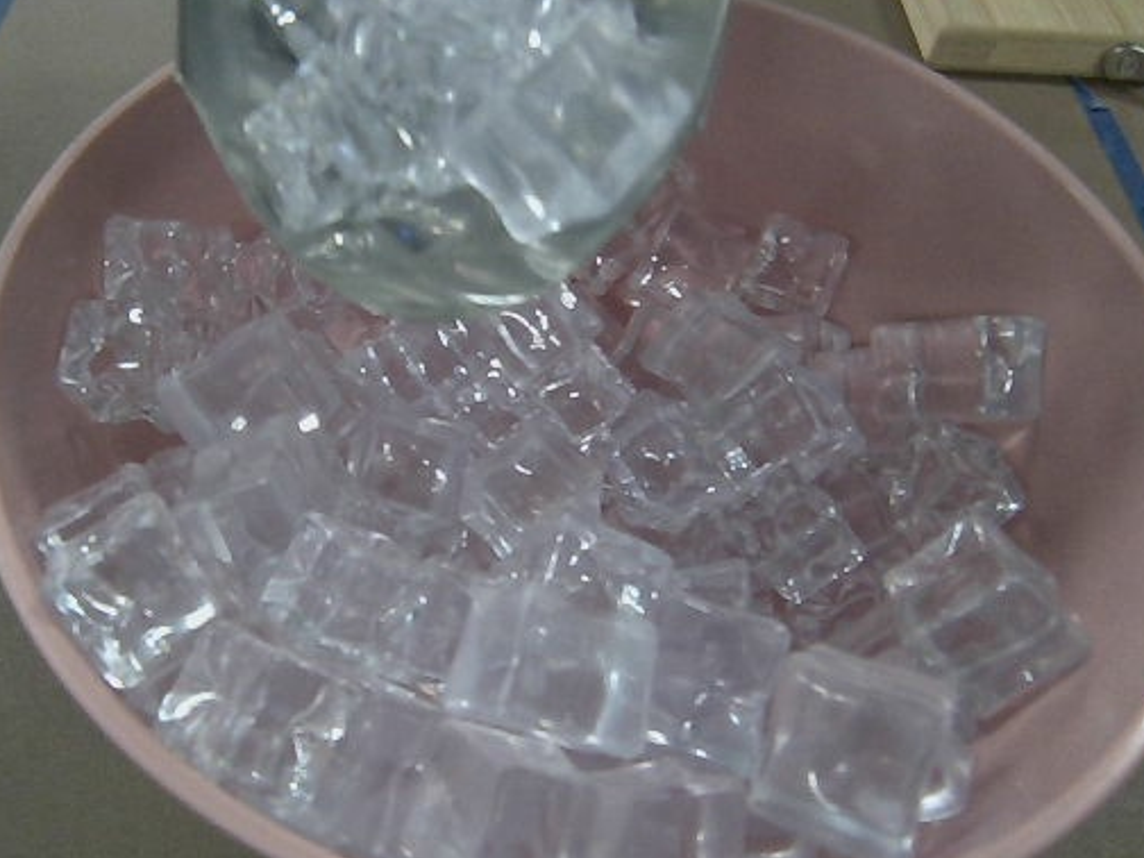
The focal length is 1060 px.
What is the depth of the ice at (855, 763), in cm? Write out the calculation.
Real span ≈ 3.2 cm
Edges: (825, 844), (893, 668)
Span in the image = √((893 − 825)² + (844 − 668)²) = 189 px
Depth = focal length × real span ÷ span in the image = 1060 × 3.2 ÷ 189 = 17.9 cm
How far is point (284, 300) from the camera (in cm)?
22.4
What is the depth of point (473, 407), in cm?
21.8
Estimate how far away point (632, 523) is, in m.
0.217
